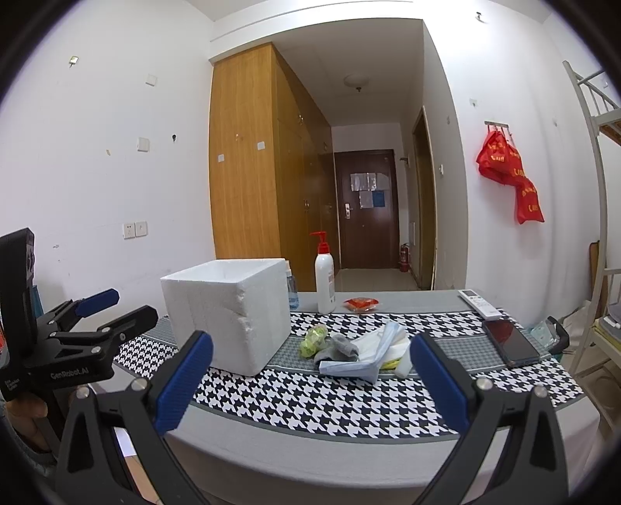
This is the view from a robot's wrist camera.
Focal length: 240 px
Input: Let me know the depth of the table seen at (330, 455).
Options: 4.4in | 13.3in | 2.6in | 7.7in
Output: 7.7in
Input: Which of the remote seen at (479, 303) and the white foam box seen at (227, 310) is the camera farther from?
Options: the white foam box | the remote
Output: the remote
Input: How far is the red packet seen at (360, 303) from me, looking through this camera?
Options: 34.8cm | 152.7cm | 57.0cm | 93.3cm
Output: 57.0cm
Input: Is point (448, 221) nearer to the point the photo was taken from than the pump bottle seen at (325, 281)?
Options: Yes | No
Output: No
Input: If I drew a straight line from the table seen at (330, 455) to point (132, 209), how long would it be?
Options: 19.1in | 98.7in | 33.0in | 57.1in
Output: 57.1in
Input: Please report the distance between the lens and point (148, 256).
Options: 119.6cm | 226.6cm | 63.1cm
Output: 119.6cm
